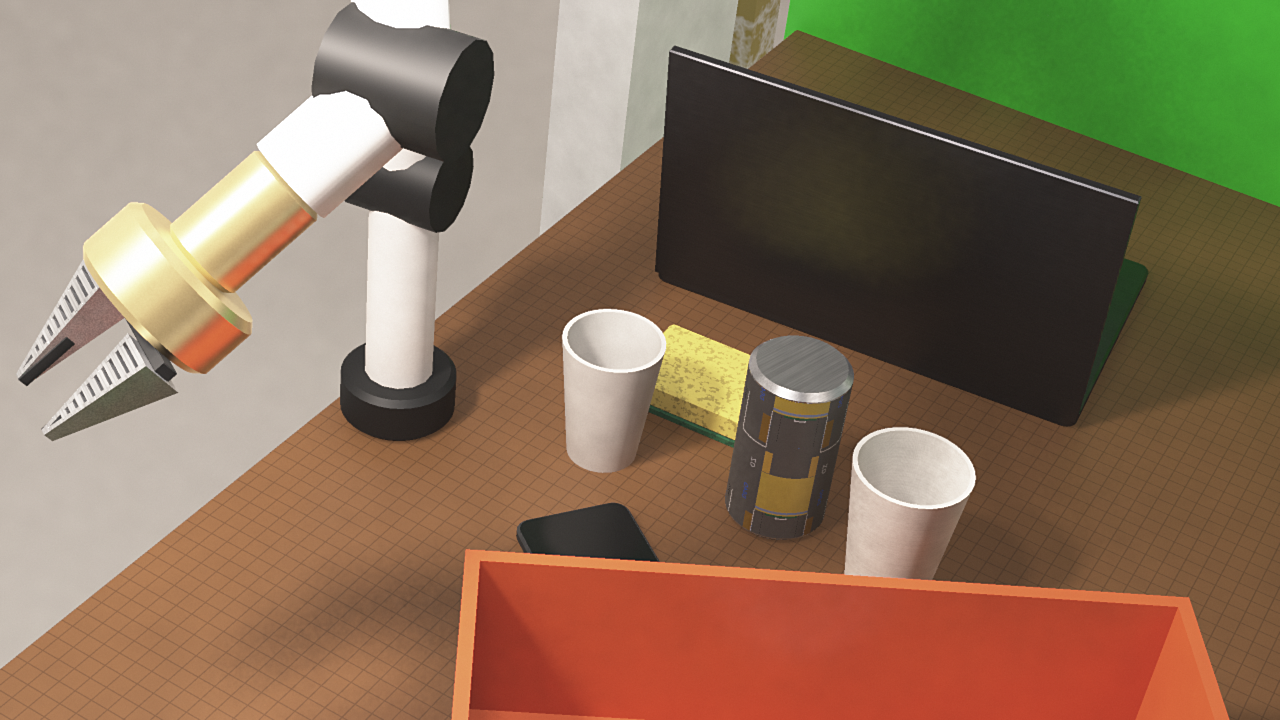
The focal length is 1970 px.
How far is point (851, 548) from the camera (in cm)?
121.7
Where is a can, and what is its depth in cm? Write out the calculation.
Location: (788, 436)
Edges: (767, 537), (807, 337)
Size in the image = √((807 − 767)² + (537 − 337)²) = 204 px
Physical size ≈ 13.2 cm
Distance = focal length × physical size ÷ size in the image = 1970 × 13.2 ÷ 204 = 127.5 cm
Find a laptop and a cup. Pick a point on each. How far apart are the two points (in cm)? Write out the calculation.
Laptop: pixel (893, 237), depth ≈ 135.3 cm
Cup: pixel (898, 525), depth ≈ 117.3 cm
Gap across the image ≈ 18.4 cm
Depth gap = 135.3 − 117.3 = 18.0 cm
Total distance = √(gap across the image² + depth gap²) = √(18.4² + 18.0²) = 25.7 cm
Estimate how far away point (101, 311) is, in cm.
92.5
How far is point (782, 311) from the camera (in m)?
1.446
